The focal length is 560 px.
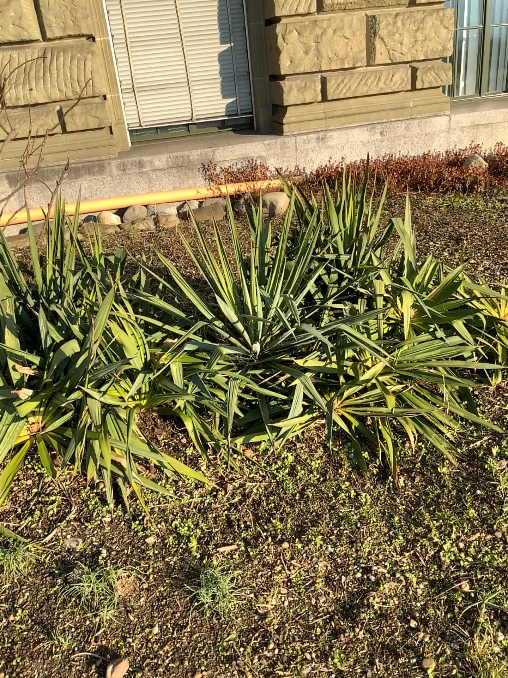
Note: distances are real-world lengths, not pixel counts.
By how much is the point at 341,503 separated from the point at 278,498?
0.72 ft

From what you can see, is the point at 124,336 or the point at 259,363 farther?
the point at 259,363

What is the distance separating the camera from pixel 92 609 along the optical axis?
158 centimetres

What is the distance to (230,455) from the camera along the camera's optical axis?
6.99 feet

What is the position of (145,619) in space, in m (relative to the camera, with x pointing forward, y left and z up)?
(1.55, 0.30, -0.80)

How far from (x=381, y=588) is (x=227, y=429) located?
0.82 meters

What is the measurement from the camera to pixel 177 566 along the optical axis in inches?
67.1

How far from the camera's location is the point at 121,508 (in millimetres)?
1906

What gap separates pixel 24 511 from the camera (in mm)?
1887

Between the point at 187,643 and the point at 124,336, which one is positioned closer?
the point at 187,643

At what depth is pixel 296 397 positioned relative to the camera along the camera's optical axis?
2.10 m

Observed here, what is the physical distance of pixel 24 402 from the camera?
2.00 m

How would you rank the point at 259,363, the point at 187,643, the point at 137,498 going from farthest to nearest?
1. the point at 259,363
2. the point at 137,498
3. the point at 187,643

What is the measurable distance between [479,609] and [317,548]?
480 mm

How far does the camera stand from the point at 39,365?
2.07m

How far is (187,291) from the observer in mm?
2070

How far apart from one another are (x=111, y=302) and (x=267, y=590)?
1119 millimetres

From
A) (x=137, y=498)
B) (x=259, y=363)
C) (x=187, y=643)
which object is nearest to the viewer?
(x=187, y=643)

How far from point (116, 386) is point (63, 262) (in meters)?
0.57

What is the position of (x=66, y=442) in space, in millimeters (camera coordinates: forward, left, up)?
(2045, 680, -403)

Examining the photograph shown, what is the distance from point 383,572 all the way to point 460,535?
0.30 metres

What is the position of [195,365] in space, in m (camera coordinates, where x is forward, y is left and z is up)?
(2.17, 0.22, -0.13)
